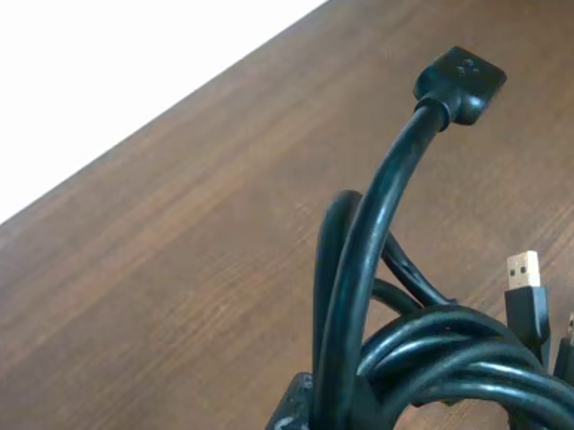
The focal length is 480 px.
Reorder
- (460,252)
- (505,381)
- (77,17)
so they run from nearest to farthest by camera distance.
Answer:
(505,381), (460,252), (77,17)

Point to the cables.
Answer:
(487, 365)

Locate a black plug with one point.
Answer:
(460,74)

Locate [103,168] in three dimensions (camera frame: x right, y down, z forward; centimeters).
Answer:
(-19.4, -4.9, 54.0)

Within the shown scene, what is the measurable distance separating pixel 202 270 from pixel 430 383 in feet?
1.187

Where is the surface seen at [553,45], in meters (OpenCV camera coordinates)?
(0.317, -0.203, 0.546)

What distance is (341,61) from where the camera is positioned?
578mm

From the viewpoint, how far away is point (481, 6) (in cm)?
60.0

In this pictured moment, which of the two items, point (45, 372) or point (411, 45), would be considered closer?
point (45, 372)

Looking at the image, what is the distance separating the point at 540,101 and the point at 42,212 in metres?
0.540

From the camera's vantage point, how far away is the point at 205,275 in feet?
1.483

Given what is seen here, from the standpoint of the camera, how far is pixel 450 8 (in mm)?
606

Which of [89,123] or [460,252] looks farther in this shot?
[89,123]

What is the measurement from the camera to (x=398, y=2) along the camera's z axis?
0.624 m

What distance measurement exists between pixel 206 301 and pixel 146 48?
268 millimetres

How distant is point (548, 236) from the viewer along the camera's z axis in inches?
16.45

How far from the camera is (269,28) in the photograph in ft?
1.994

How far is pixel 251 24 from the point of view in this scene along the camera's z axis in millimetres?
584

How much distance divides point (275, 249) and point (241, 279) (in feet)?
0.137
